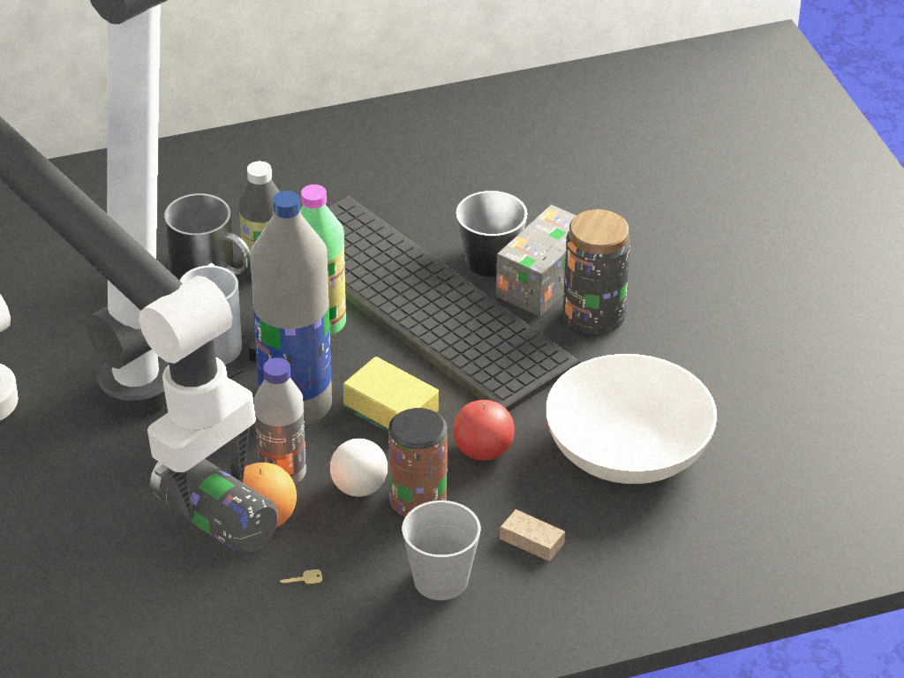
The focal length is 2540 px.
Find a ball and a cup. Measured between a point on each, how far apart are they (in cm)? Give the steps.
Ball: pixel (358, 467), depth: about 289.8 cm
Cup: pixel (440, 547), depth: about 285.4 cm
Offset across the image: about 12.9 cm
Depth offset = 289.8 - 285.4 = 4.4 cm
Straight-line distance = sqrt(offset across the image^2 + depth offset^2) = sqrt(12.9^2 + 4.4^2) = 13.6 cm
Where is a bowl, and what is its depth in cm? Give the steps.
Location: (630, 418)
Opposite edges: (547, 418), (716, 418)
Span in pixels = 716 - 547 = 169 px
Actual span: about 19.7 cm
Distance = focal length * actual span / span in pixels = 2540 * 19.7 / 169 = 296.1 cm
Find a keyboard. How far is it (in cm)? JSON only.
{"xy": [444, 313], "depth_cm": 315.9}
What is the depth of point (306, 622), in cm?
279.7
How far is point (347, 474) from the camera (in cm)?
290.1
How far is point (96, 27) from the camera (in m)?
3.305
